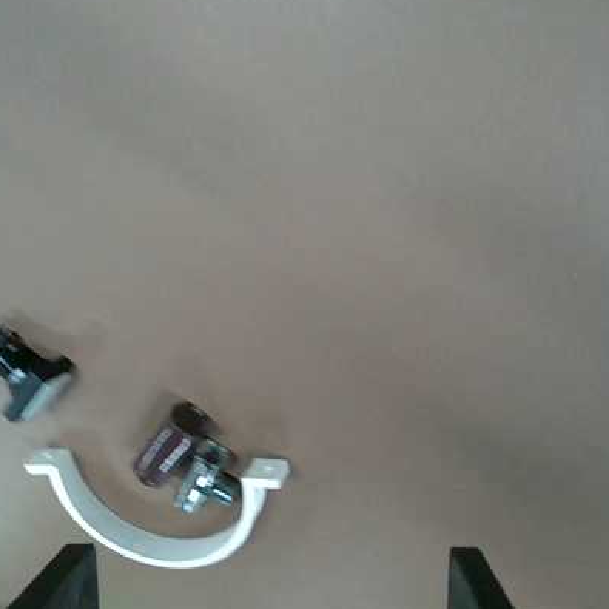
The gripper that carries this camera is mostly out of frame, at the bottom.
Prompt: How far is it from the fingertips to the white clip seen at (x=164, y=552)?
Response: Close to 32.7 cm.

